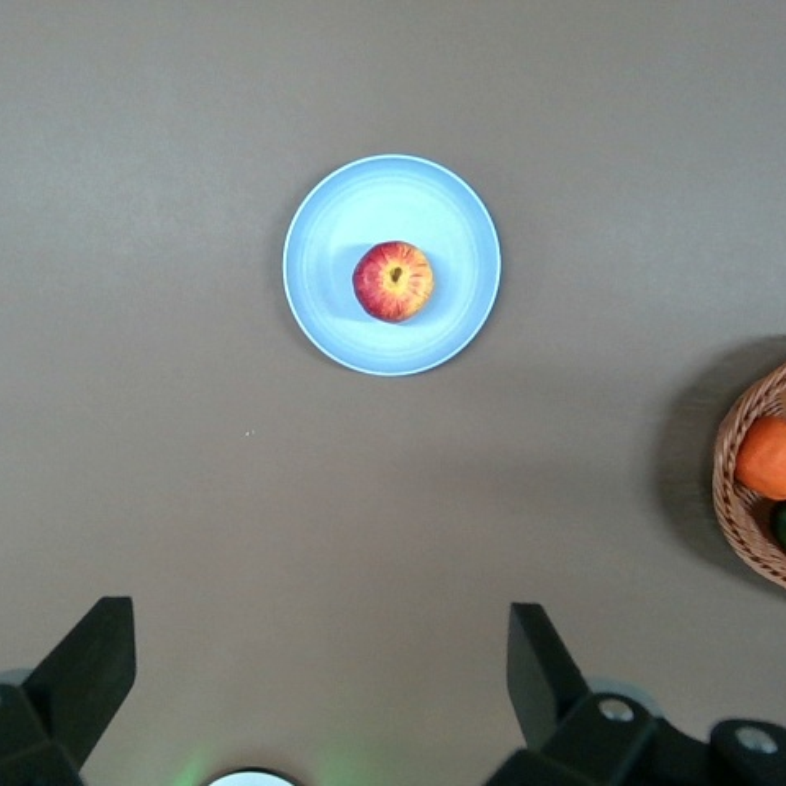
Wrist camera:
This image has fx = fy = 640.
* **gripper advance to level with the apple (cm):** 39.1
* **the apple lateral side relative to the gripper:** right
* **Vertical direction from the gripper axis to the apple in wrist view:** up
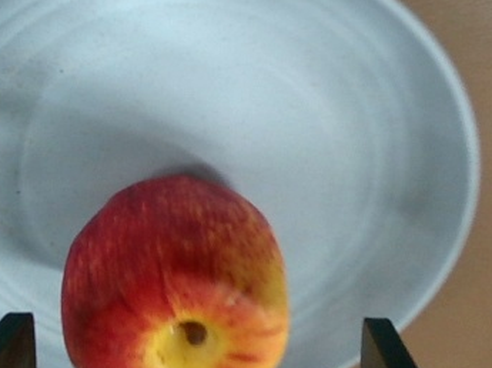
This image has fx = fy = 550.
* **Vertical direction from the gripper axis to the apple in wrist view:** up
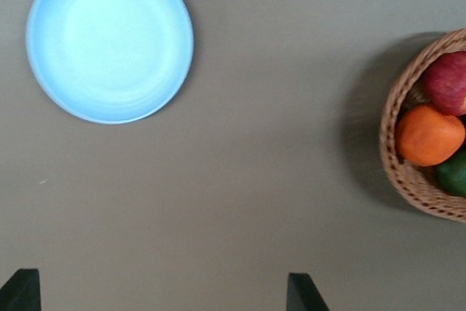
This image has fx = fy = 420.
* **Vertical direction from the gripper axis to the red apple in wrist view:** up
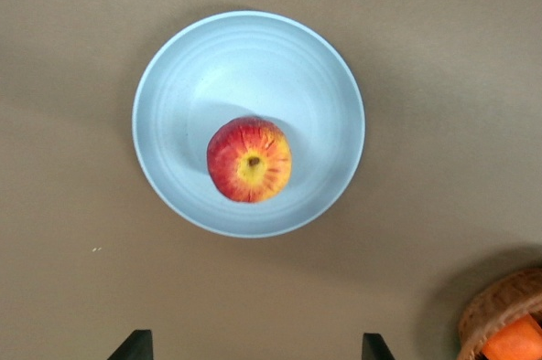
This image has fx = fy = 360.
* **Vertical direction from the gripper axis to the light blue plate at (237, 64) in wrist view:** up
